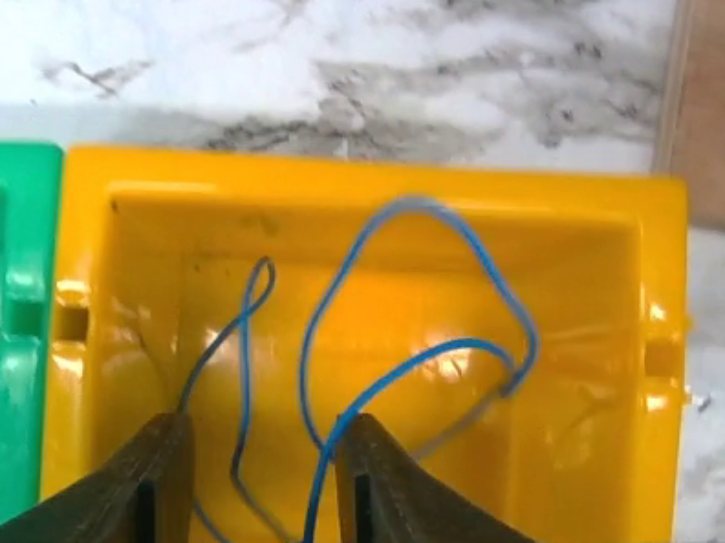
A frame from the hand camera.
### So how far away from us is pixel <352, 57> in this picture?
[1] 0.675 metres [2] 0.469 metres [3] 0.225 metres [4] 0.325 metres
3

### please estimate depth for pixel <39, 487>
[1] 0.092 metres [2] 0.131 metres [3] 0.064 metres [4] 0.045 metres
2

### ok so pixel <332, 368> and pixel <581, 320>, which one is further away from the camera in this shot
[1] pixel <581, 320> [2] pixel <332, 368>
2

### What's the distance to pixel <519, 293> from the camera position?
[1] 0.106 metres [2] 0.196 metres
2

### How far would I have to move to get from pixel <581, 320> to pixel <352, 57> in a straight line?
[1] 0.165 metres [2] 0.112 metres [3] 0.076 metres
2

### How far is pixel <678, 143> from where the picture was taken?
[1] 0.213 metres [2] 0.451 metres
1

